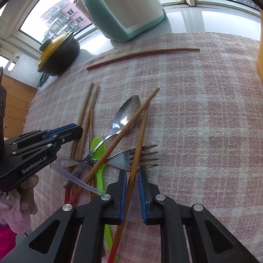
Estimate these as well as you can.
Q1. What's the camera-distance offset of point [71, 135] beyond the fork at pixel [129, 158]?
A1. The gap is 0.032 m.

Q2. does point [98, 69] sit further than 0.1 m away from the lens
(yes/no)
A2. Yes.

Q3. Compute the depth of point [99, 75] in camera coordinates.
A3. Looks like 0.210 m.

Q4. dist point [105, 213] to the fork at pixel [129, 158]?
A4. It's about 0.076 m.

